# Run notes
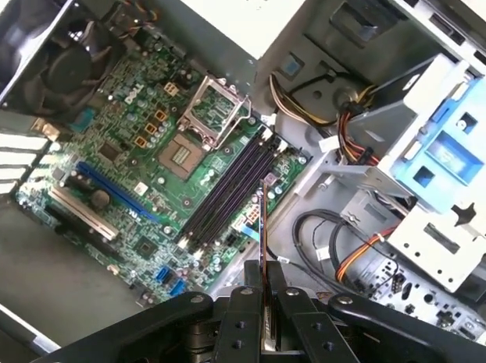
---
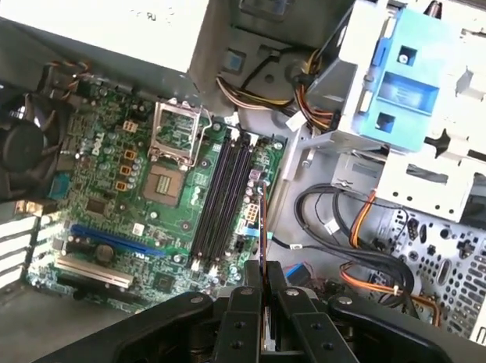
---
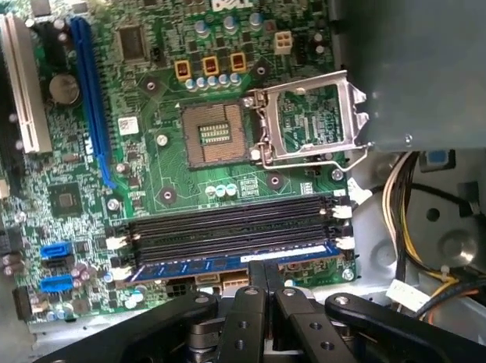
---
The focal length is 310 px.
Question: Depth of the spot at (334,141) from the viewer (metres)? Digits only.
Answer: 0.212

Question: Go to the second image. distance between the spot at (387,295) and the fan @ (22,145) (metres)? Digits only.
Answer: 0.354

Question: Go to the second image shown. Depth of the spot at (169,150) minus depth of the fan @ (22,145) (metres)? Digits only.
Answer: 0.095

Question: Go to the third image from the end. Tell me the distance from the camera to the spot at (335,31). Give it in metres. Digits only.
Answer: 0.309

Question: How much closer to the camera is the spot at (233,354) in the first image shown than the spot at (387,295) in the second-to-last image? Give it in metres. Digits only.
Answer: 0.225

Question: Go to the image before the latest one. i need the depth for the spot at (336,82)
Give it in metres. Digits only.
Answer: 0.246

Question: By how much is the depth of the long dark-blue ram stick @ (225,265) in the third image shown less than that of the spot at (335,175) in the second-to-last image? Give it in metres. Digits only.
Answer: 0.112

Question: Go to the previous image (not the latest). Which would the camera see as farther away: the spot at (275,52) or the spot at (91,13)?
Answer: spot at (275,52)

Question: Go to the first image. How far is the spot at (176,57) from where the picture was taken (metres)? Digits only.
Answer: 0.342

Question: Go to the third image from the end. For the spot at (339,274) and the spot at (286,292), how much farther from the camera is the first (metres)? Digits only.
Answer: 0.205

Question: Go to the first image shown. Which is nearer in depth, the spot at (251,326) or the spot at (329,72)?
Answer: spot at (251,326)

